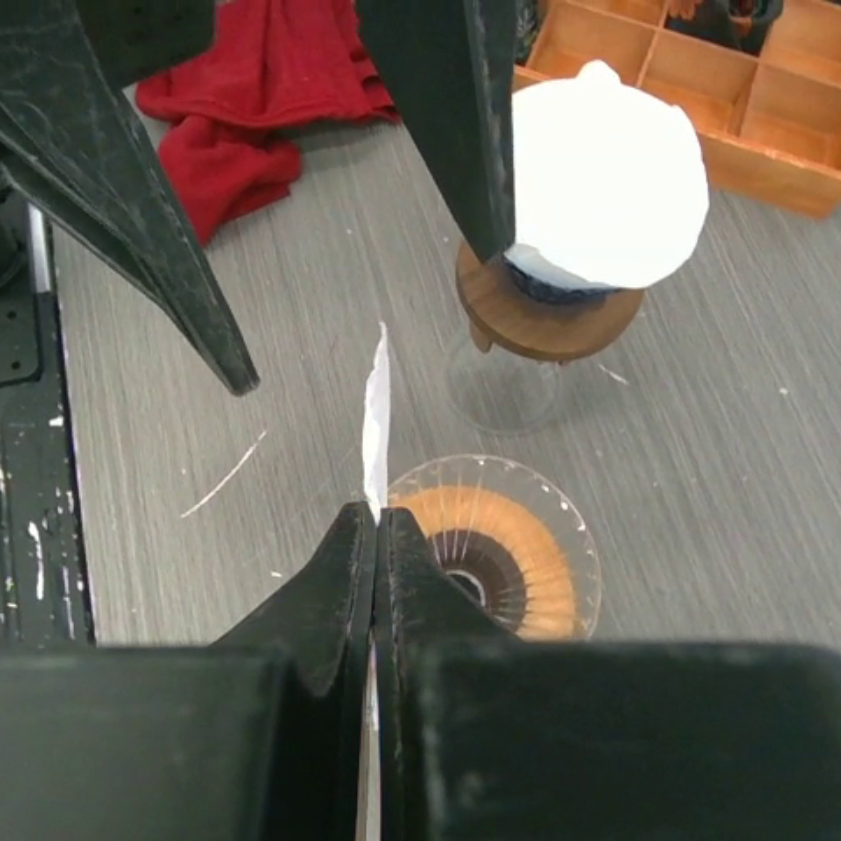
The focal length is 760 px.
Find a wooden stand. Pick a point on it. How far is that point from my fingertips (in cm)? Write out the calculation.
Where the fingertips would meet: pixel (372, 522), depth ≈ 14.9 cm
Wooden stand: pixel (559, 333), depth ≈ 38.5 cm
Forward = object depth - fingertip depth = 38.5 - 14.9 = 23.6 cm
Right of the fingertips ≈ 9.0 cm
Down from the fingertips ≈ -6.7 cm
Total distance = √(forward² + right² + down²) = √(23.6² + 9.0² + (-6.7)²) = 26.1 cm
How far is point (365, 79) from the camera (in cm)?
59.9
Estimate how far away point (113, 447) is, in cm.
50.7
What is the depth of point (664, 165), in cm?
33.0
